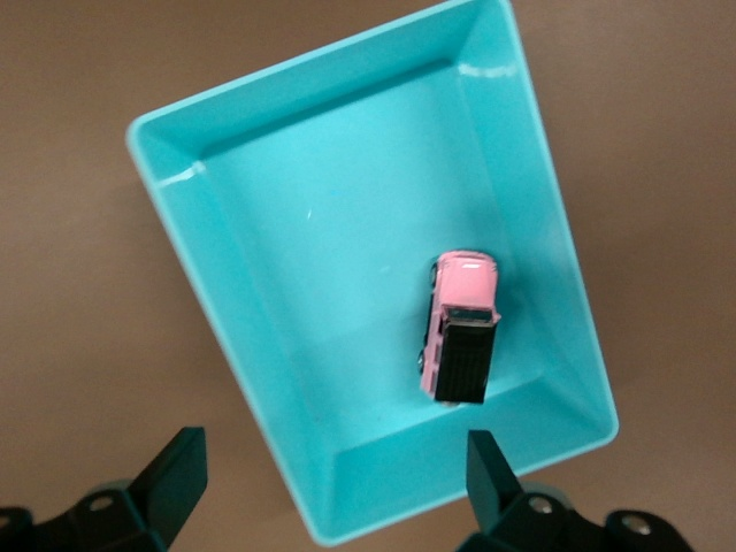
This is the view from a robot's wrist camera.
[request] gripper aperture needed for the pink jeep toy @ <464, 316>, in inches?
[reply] 2.1 inches.
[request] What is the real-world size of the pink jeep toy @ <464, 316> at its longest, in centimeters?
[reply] 12.5 centimeters.
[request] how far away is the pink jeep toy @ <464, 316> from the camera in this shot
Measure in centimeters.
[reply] 34.8 centimeters.
